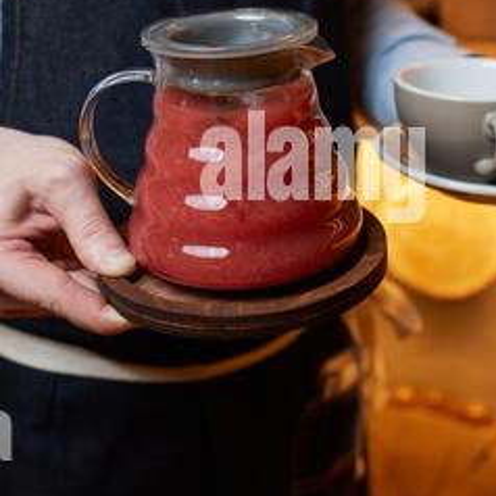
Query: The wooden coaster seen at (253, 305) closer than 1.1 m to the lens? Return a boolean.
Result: True
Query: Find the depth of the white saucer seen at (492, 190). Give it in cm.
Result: Roughly 88.9 cm.
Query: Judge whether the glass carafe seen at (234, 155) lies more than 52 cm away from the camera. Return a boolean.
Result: True
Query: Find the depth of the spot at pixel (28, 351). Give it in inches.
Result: Roughly 38.7 in.
